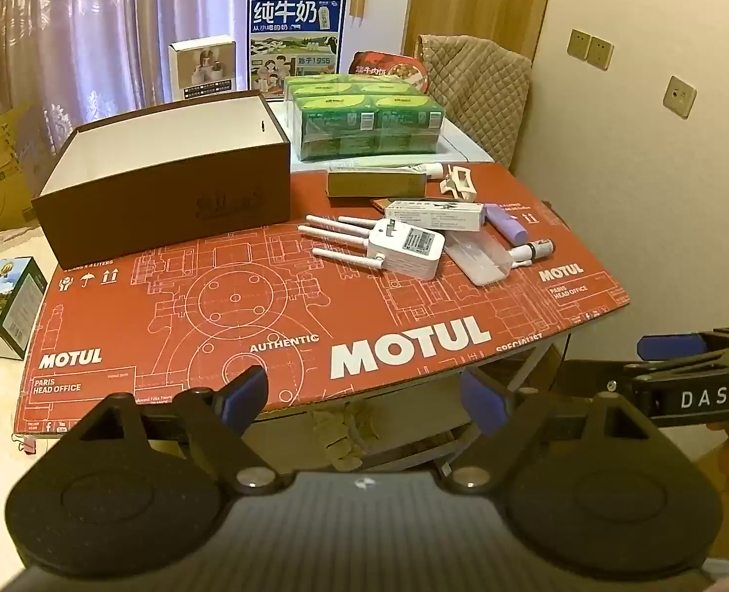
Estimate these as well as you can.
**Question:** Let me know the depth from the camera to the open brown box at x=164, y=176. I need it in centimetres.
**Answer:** 36.4 centimetres

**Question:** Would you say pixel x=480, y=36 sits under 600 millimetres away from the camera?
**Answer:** no

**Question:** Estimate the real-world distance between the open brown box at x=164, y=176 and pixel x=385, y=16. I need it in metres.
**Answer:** 0.952 metres

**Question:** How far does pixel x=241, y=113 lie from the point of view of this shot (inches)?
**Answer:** 22.2 inches

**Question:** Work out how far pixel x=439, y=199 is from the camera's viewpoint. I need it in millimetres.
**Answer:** 522 millimetres

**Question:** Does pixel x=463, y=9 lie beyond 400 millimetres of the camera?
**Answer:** yes

